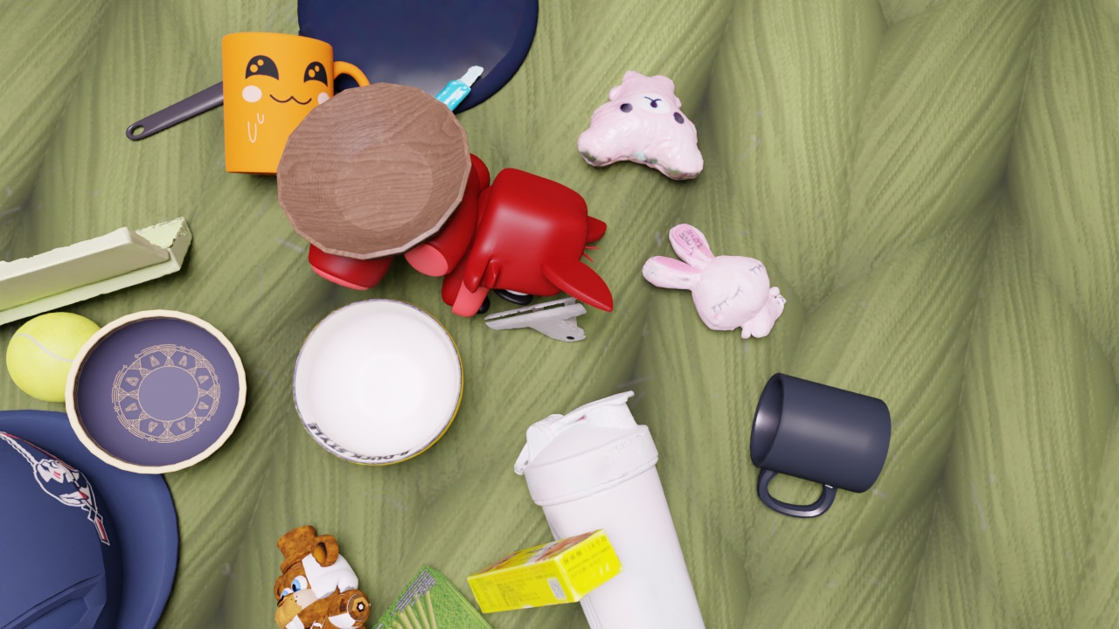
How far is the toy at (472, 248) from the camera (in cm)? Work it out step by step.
Edge pixels: (311, 244), (602, 237)
Physical size ≈ 20.7 cm
Size in the image = √((602 - 311)² + (244 - 237)²) = 291 px
Focal length ≈ 800 px
Distance from the camera = focal length × physical size / size in the image = 800 × 20.7 / 291 = 56.9 cm
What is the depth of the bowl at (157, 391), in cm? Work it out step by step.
Edge pixels: (65, 391), (247, 391)
Physical size ≈ 13.1 cm
Size in the image = 247 - 65 = 182 px
Distance from the camera = focal length × physical size / size in the image = 800 × 13.1 / 182 = 57.6 cm
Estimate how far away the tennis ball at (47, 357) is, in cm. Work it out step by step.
Edge pixels: (68, 312), (28, 395)
Physical size ≈ 6.7 cm
Size in the image = √((68 - 28)² + (395 - 312)²) = 92 px
Distance from the camera = focal length × physical size / size in the image = 800 × 6.7 / 92 = 58.3 cm
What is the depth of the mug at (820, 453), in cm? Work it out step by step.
Edge pixels: (797, 377), (797, 517)
Physical size ≈ 10.4 cm
Size in the image = 517 - 377 = 140 px
Distance from the camera = focal length × physical size / size in the image = 800 × 10.4 / 140 = 59.4 cm
